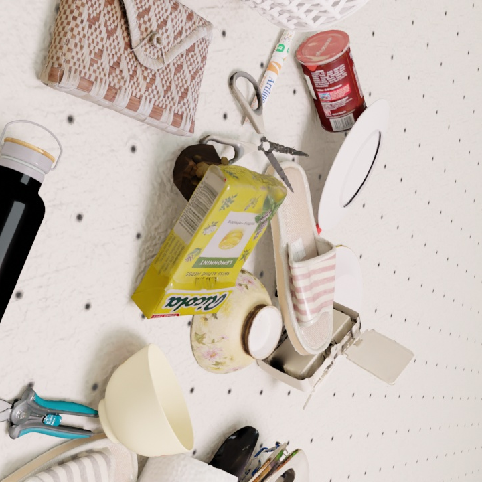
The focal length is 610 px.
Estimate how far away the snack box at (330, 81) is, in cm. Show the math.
Edge pixels: (318, 32), (343, 131)
Physical span parallel to the image plane ≈ 14.0 cm
Span in the image = sqrt((343 - 318)^2 + (131 - 32)^2) = 102 px
Depth = focal length * physical span / span in the image = 610 * 14.0 / 102 = 83.7 cm
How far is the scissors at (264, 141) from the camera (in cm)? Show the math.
Edge pixels: (234, 71), (293, 191)
Physical span parallel to the image plane ≈ 16.1 cm
Span in the image = sqrt((293 - 234)^2 + (191 - 71)^2) = 134 px
Depth = focal length * physical span / span in the image = 610 * 16.1 / 134 = 73.3 cm
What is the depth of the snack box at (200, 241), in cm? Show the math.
Edge pixels: (239, 165), (150, 318)
Physical span parallel to the image plane ≈ 19.3 cm
Span in the image = sqrt((239 - 150)^2 + (318 - 165)^2) = 177 px
Depth = focal length * physical span / span in the image = 610 * 19.3 / 177 = 66.5 cm
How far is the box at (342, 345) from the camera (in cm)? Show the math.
Edge pixels: (376, 330), (303, 408)
Physical span parallel to the image plane ≈ 15.2 cm
Span in the image = sqrt((376 - 303)^2 + (408 - 330)^2) = 107 px
Depth = focal length * physical span / span in the image = 610 * 15.2 / 107 = 86.7 cm
